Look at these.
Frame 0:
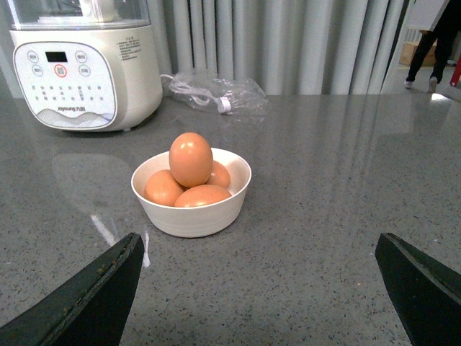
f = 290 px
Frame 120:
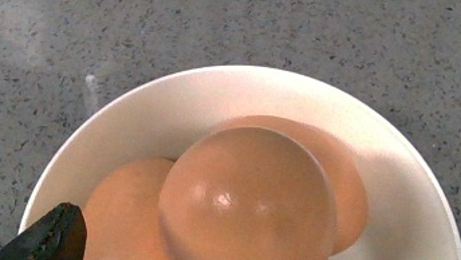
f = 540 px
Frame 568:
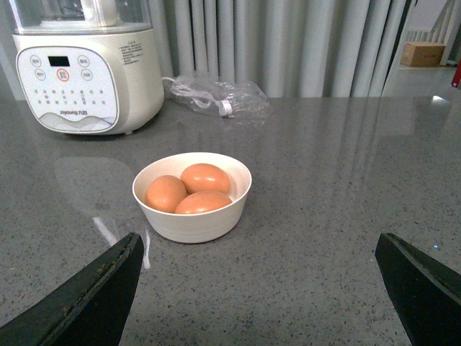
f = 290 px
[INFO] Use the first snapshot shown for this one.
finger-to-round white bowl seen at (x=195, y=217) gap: 6.1 inches
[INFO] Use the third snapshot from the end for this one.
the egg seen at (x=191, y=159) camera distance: 10.5 inches
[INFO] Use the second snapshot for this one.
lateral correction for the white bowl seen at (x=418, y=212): Right
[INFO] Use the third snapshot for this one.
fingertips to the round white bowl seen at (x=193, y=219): 6.0 inches
